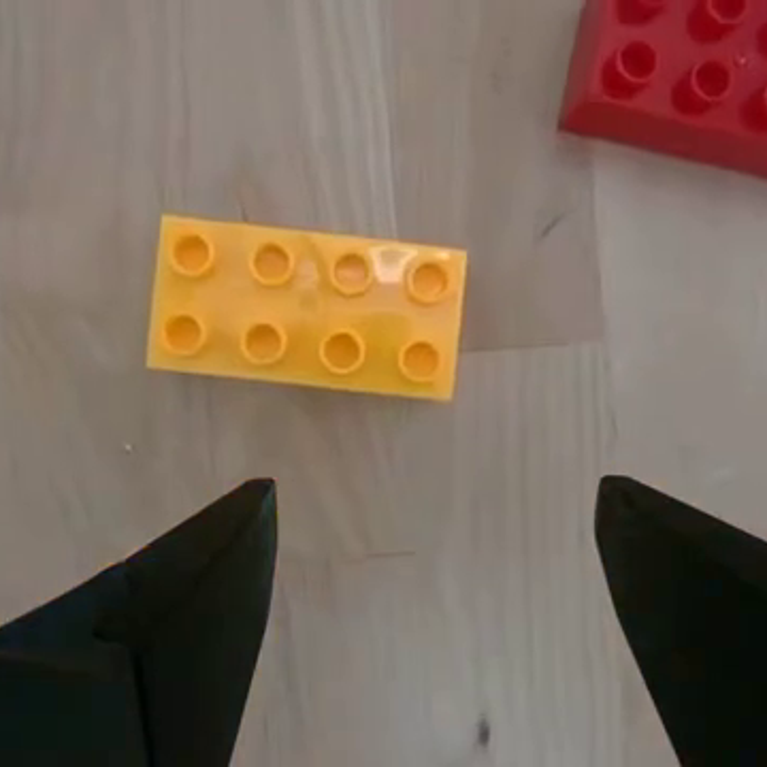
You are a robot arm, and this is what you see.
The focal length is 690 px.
[request] Gripper-to-orange brick alignment offset, please.
[reply] Left: 0.9 inches / up: 0.9 inches
[request] Does the TCP fall short of the orange brick after 2.5 inches along its heading?
[reply] No
